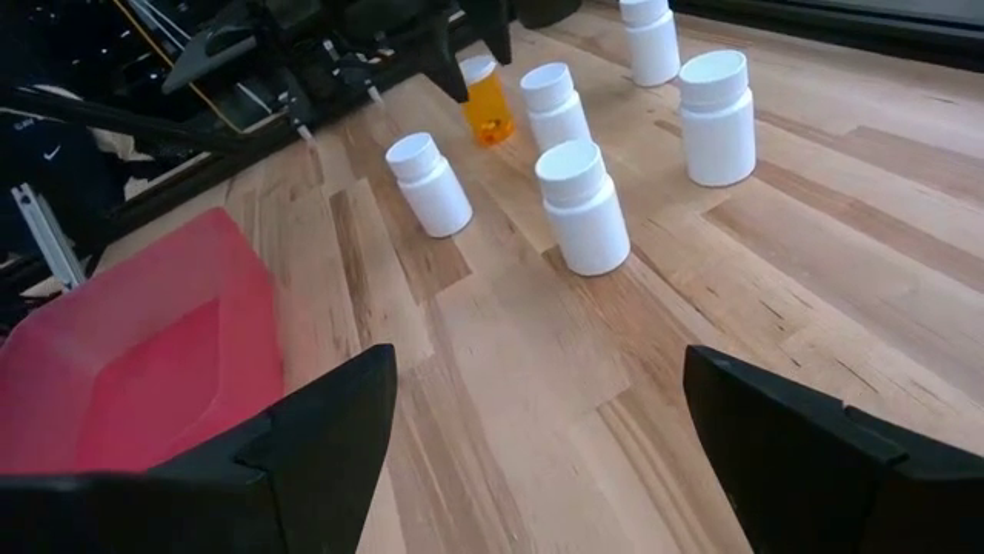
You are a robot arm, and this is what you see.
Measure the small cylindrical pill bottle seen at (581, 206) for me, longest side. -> 7.8 cm.
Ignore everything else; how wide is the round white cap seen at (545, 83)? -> That'd be about 3.5 cm.
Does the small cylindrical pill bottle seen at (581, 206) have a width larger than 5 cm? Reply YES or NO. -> NO
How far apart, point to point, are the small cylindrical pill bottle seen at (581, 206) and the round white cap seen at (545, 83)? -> 12.4 cm or so.
